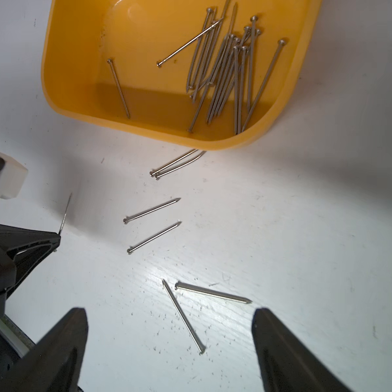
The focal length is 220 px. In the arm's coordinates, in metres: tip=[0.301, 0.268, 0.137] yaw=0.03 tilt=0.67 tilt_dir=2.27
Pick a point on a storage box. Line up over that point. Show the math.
Storage box: at (72, 102)
Where the gripper would land: (229, 256)
Offset right in the image ≈ -0.162 m
Offset up in the image ≈ 0.153 m
Image right, in the arm's axes = (cos(yaw), sin(yaw)) = (cos(0.03), sin(0.03)) = (1.000, 0.030)
Image up, in the arm's axes = (-sin(yaw), cos(yaw)) = (-0.030, 1.000)
Move = offset right · image right + offset up · image up = -0.162 · (1.000, 0.030) + 0.153 · (-0.030, 1.000) = (-0.167, 0.148) m
Goal = tip + move = (0.301, 0.268) + (-0.167, 0.148) = (0.134, 0.416) m
Length of the move = √((-0.167)² + 0.148²) = 0.223 m
Lined up before moving (within 0.02 m)? 0.223 ≥ 0.02, so no
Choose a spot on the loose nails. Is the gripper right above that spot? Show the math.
Loose nails: at (152, 210)
Where the gripper would land: (229, 256)
Offset right in the image ≈ -0.083 m
Offset up in the image ≈ 0.041 m
Image right, in the arm's axes = (cos(yaw), sin(yaw)) = (cos(0.03), sin(0.03)) = (1.000, 0.030)
Image up, in the arm's axes = (-sin(yaw), cos(yaw)) = (-0.030, 1.000)
Move = offset right · image right + offset up · image up = -0.083 · (1.000, 0.030) + 0.041 · (-0.030, 1.000) = (-0.084, 0.039) m
Goal = tip + move = (0.301, 0.268) + (-0.084, 0.039) = (0.217, 0.307) m
Length of the move = √((-0.084)² + 0.039²) = 0.093 m
Lined up (within 0.02 m)? 0.093 ≥ 0.02, so no
